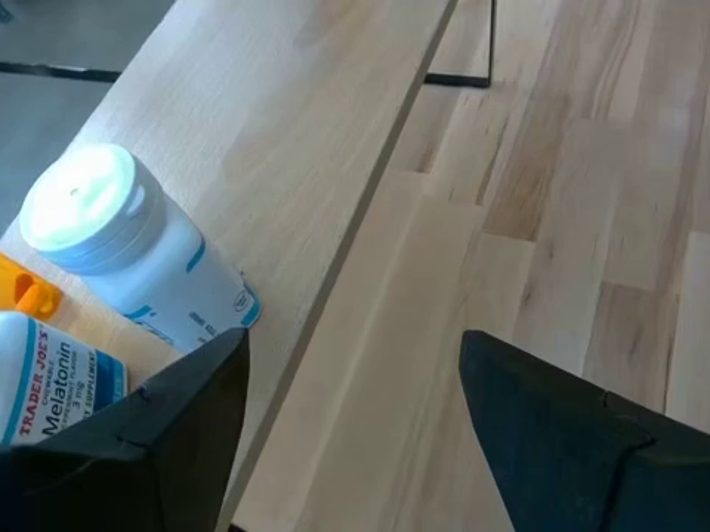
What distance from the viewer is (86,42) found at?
2319mm

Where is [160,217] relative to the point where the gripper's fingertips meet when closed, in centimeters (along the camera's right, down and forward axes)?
(-6.1, -3.4, 3.0)

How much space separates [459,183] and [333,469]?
23.2cm

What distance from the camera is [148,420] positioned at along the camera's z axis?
0.062 m

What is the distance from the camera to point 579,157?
0.373m

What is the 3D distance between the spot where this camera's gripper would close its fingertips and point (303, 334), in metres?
0.084

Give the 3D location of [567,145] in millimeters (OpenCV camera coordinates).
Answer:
(162, -93, 380)

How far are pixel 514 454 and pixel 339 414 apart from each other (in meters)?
0.243

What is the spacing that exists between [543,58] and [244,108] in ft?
0.975

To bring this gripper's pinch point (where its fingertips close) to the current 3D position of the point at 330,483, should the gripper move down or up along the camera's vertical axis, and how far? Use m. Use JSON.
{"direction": "down", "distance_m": 0.116}

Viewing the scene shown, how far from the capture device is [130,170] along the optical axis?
133mm

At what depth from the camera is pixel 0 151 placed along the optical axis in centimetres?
202.6

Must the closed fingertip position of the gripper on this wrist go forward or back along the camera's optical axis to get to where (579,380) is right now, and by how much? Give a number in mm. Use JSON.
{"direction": "back", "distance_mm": 28}

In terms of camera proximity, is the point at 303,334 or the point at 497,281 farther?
the point at 497,281

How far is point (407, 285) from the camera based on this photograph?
352 millimetres

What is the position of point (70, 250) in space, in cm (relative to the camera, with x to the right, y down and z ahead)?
(-7.8, -0.4, 12.5)

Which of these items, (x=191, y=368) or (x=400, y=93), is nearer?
(x=191, y=368)

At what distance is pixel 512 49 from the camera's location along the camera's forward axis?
44.3cm

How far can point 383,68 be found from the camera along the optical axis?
9.69 inches

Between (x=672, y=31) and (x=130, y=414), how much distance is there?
500mm

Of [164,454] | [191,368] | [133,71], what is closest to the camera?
[164,454]

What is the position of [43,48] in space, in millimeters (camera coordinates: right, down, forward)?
(-1639, -1150, 2396)

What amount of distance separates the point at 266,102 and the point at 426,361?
190 millimetres

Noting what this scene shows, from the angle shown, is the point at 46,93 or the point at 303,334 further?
the point at 46,93

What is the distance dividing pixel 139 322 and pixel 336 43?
191 millimetres

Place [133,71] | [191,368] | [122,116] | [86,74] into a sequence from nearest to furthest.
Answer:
[191,368]
[122,116]
[133,71]
[86,74]

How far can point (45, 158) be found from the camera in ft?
6.317
